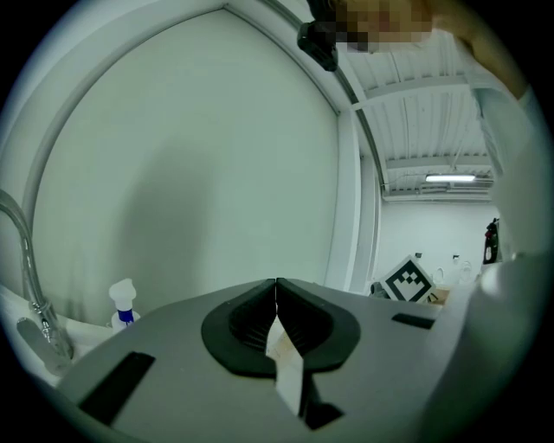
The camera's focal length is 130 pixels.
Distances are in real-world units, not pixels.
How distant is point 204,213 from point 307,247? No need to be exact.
Approx. 64 cm
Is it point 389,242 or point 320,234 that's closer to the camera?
Point 320,234
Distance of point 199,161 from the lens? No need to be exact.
Approx. 37 cm
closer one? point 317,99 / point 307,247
Point 307,247
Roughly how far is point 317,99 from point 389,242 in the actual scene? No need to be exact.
Approx. 419 cm
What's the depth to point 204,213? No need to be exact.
Approx. 39 cm
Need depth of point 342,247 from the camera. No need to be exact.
Approx. 102 cm
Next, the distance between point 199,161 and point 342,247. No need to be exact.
Approx. 112 cm
